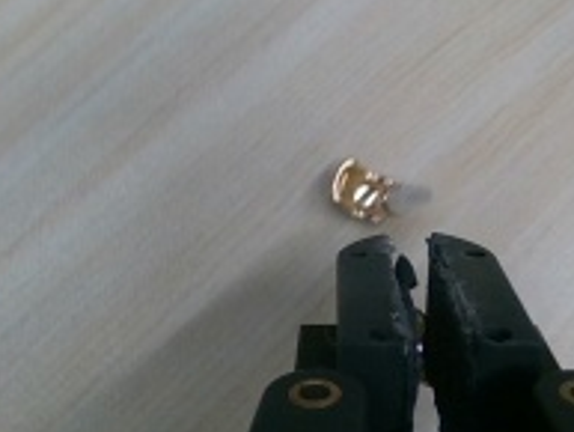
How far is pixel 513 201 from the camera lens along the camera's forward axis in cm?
12.7

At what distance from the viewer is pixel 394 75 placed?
13.3 cm

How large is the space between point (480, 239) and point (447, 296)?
4.4 centimetres

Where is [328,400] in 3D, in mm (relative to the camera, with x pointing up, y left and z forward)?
(-20, -5, 68)

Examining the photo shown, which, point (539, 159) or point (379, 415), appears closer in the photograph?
point (379, 415)

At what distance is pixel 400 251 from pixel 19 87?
0.079m

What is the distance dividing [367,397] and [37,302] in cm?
7.4

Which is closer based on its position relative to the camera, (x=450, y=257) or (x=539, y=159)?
(x=450, y=257)

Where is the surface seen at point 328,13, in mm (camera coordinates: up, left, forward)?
(42, -9, 136)

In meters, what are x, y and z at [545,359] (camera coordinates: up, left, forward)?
(-0.017, -0.030, 0.071)

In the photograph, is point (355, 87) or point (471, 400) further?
point (355, 87)

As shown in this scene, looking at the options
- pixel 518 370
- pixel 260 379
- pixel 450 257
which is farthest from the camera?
pixel 260 379

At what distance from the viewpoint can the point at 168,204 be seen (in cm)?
12.5

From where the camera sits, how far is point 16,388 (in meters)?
0.116

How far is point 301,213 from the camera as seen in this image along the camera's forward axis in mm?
125

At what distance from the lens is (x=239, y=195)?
0.126 m

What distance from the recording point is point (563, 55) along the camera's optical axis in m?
0.136

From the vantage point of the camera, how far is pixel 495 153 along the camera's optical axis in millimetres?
130

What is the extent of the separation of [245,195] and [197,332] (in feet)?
0.089

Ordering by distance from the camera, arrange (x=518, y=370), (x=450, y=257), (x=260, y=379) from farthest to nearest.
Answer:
1. (x=260, y=379)
2. (x=450, y=257)
3. (x=518, y=370)

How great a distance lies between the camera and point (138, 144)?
128mm

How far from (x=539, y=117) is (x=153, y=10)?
8.2 centimetres

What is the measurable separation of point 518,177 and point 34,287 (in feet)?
0.312
